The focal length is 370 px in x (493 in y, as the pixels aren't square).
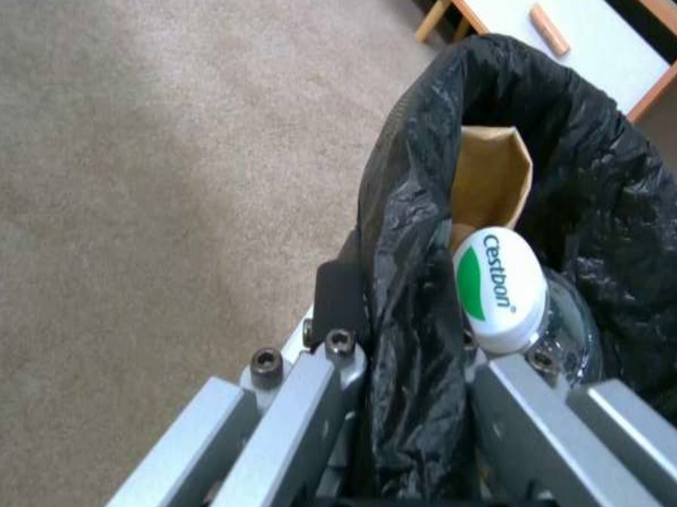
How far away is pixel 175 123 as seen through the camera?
1.952 feet

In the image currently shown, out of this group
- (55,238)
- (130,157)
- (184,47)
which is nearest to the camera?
(55,238)

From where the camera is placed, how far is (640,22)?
30.18 inches

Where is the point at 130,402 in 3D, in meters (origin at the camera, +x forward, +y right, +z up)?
(0.391, -0.222, -0.120)

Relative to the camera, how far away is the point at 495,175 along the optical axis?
0.142 metres

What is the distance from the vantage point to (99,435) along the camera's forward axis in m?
0.367

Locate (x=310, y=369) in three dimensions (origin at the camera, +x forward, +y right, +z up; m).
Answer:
(0.081, -0.006, -0.019)

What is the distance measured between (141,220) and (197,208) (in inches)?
2.98

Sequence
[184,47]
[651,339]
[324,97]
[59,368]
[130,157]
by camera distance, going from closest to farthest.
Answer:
[651,339] < [59,368] < [130,157] < [184,47] < [324,97]

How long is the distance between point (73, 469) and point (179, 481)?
386 millimetres

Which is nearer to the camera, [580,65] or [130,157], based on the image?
[130,157]

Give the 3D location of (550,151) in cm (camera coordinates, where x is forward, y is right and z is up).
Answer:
(18.1, 10.6, 3.8)

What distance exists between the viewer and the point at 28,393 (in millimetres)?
360

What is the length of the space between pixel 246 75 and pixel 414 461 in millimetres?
742

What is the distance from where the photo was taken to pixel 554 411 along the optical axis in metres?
0.069

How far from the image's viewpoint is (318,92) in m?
0.800

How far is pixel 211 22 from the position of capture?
29.90 inches

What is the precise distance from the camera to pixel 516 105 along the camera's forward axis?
15.7cm

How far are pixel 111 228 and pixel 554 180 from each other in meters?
0.492

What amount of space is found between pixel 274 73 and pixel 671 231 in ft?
2.329

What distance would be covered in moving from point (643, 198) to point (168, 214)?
0.513 meters

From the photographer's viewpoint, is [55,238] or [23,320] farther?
[55,238]

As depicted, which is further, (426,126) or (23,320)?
(23,320)
